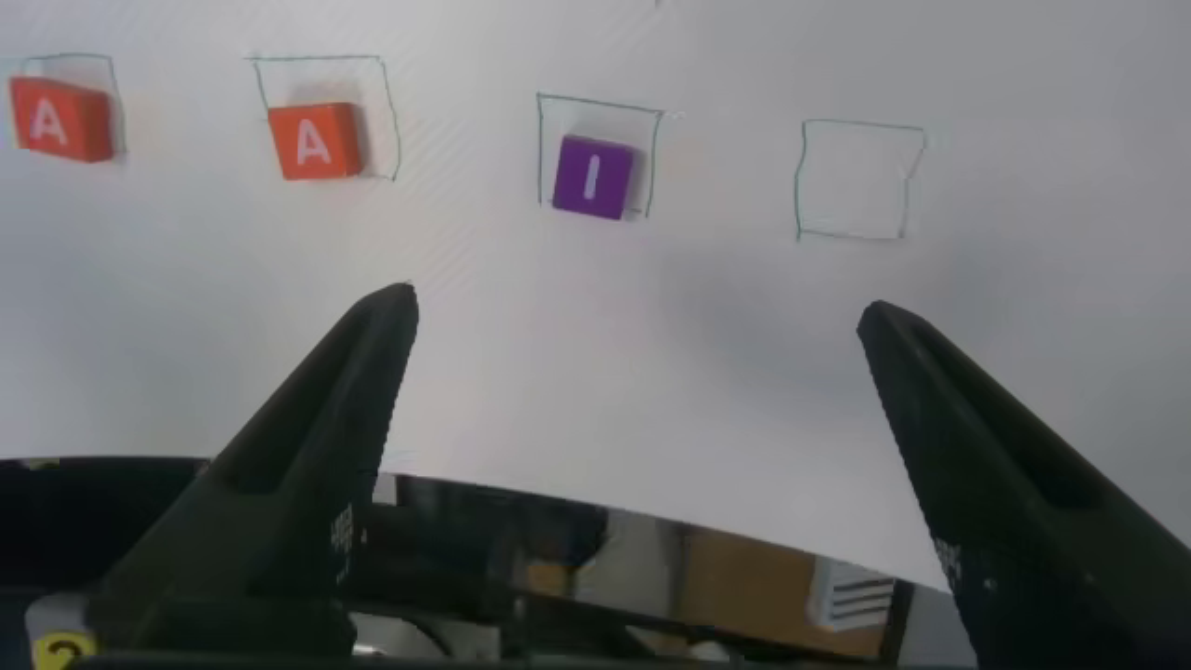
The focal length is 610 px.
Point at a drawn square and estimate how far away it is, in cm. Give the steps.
Position in the image: (862, 157)
Edge pixels: (856, 236), (863, 121)
Apparent span = sqrt((863 - 856)^2 + (236 - 121)^2) = 115 px
Physical span: about 4.8 cm
Depth = focal length * physical span / apparent span = 610 * 4.8 / 115 = 25.5 cm
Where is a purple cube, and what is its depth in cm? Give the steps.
Position in the image: (592, 159)
Edge pixels: (587, 213), (600, 139)
Apparent span = sqrt((600 - 587)^2 + (213 - 139)^2) = 75 px
Physical span: about 3.0 cm
Depth = focal length * physical span / apparent span = 610 * 3.0 / 75 = 24.4 cm
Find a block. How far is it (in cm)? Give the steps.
Position in the image: (60, 110)
Edge pixels: (53, 153), (68, 84)
Apparent span = sqrt((68 - 53)^2 + (153 - 84)^2) = 71 px
Physical span: about 3.1 cm
Depth = focal length * physical span / apparent span = 610 * 3.1 / 71 = 26.6 cm
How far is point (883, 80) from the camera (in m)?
0.241
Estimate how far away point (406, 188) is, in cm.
27.2
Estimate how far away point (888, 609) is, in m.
0.349
